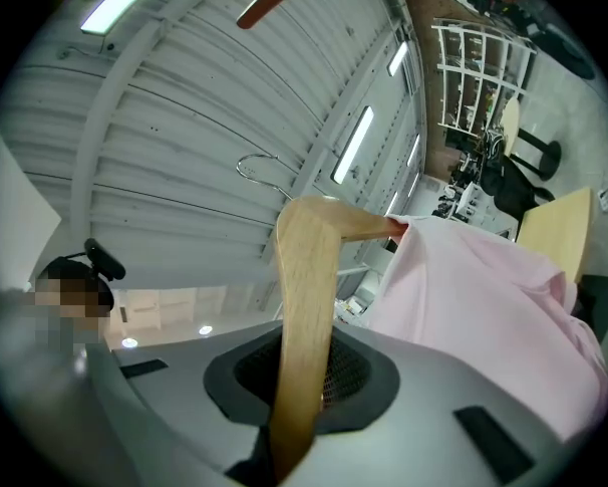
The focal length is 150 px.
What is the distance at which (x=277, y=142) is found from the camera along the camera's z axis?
4.728 ft

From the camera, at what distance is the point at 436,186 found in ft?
16.128

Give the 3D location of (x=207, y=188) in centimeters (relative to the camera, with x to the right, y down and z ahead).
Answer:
(-87.9, -49.9, 120.3)

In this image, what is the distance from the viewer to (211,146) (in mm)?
1049

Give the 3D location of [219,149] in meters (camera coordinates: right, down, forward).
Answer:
(-0.744, -0.824, 1.107)

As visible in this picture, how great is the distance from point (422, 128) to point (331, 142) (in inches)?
189.60

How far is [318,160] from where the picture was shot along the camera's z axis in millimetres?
1731

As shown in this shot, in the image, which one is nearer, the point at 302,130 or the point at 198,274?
the point at 198,274

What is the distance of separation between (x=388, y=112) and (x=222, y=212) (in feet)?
12.821

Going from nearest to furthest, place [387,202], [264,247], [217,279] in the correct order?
1. [217,279]
2. [264,247]
3. [387,202]

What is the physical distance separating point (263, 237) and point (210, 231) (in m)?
0.688

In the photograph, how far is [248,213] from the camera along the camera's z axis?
5.355 feet

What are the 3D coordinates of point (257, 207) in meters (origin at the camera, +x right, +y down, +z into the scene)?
(-0.536, -0.414, 1.679)

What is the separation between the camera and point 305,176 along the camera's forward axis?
1784 mm

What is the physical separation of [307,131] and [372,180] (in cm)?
224.1

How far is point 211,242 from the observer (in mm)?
1460

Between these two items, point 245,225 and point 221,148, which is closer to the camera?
point 221,148

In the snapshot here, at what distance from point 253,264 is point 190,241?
800 millimetres

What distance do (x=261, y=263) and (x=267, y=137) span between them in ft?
4.935

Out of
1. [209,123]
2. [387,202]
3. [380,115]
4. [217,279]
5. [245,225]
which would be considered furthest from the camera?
[387,202]

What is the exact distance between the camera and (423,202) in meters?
5.135

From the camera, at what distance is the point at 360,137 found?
1.730 metres

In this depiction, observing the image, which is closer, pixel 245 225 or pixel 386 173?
pixel 245 225
